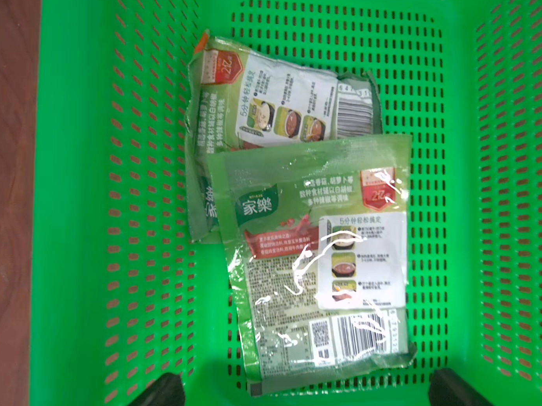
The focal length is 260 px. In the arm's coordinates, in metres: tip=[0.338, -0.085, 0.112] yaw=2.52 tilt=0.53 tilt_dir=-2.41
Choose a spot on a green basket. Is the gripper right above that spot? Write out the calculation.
Green basket: at (524, 80)
Where the gripper would land: (294, 315)
Gap right in the image ≈ 0.147 m
Gap up in the image ≈ 0.143 m
Image right, in the arm's axes = (cos(yaw), sin(yaw)) = (cos(2.52), sin(2.52)) = (-0.813, 0.582)
Image up, in the arm's axes = (-sin(yaw), cos(yaw)) = (-0.582, -0.813)
Move = gap right * image right + gap up * image up = 0.147 * (-0.813, 0.582) + 0.143 * (-0.582, -0.813) = (-0.203, -0.031) m
Target = tip + move = (0.338, -0.085) + (-0.203, -0.031) = (0.135, -0.116) m
Length of the move = sqrt((-0.203)^2 + (-0.031)^2) = 0.205 m
Lined up (within 0.02 m)? 0.205 >= 0.02, so no
